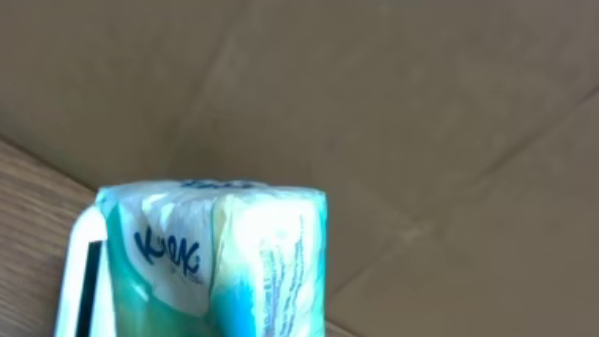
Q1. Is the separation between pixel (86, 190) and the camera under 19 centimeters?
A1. nope

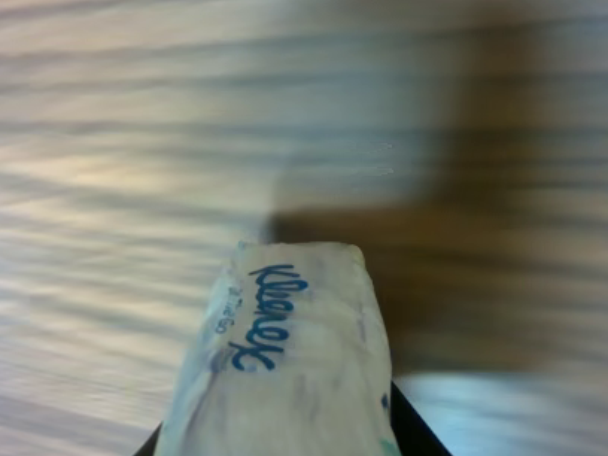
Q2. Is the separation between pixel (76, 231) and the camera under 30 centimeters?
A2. yep

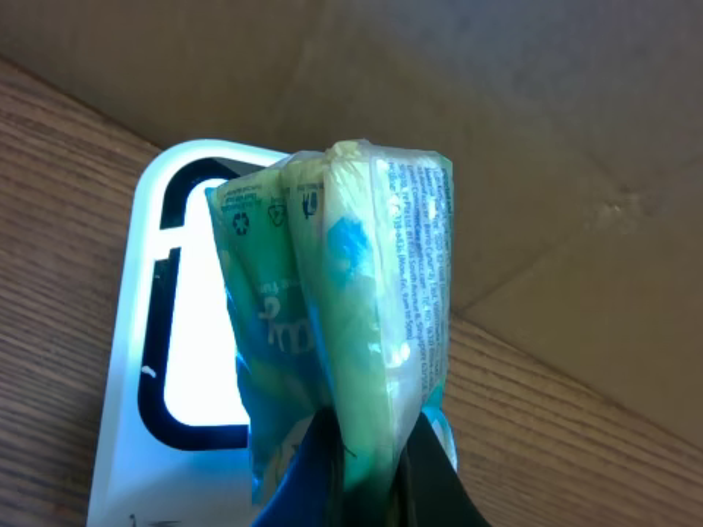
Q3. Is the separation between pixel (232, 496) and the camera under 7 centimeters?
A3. nope

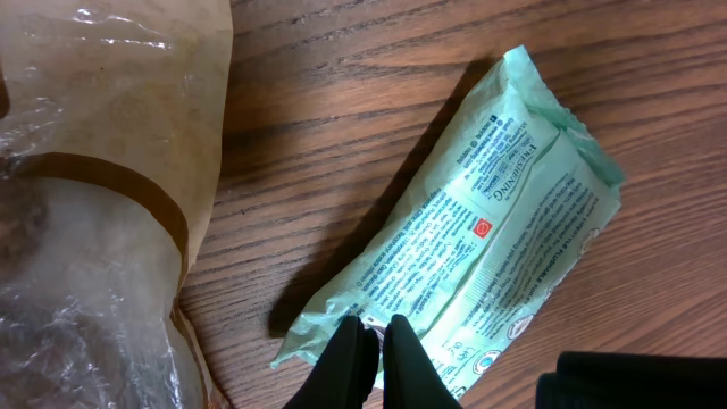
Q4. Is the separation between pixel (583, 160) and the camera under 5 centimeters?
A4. nope

